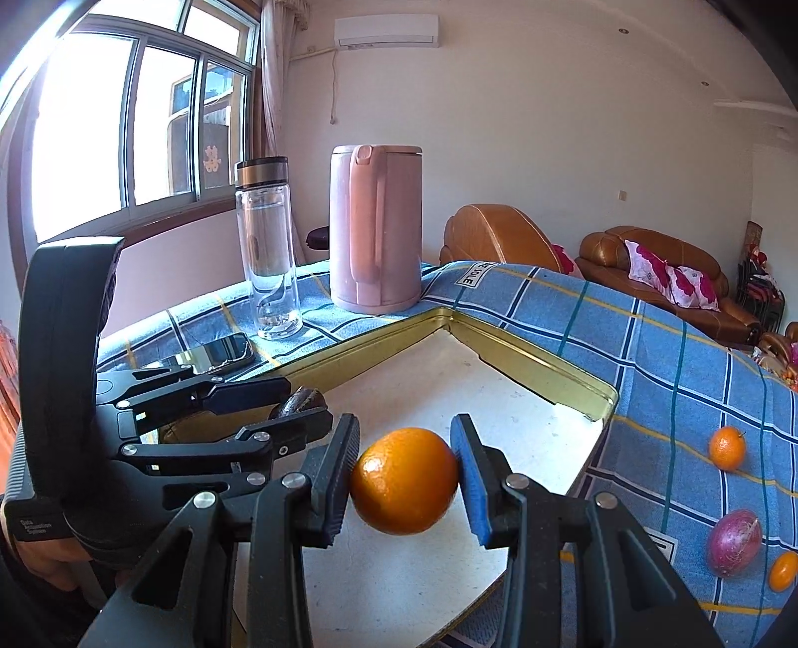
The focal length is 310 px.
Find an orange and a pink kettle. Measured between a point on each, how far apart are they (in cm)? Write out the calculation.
Orange: at (403, 484), depth: about 8.5 cm
Pink kettle: at (375, 183), depth: about 28.7 cm
Gap across the image: about 21.0 cm
Depth gap = 28.7 - 8.5 = 20.2 cm
Distance = sqrt(gap across the image^2 + depth gap^2) = sqrt(21.0^2 + 20.2^2) = 29.1 cm
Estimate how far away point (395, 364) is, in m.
0.291
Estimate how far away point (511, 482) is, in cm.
7.3
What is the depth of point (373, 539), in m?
0.148
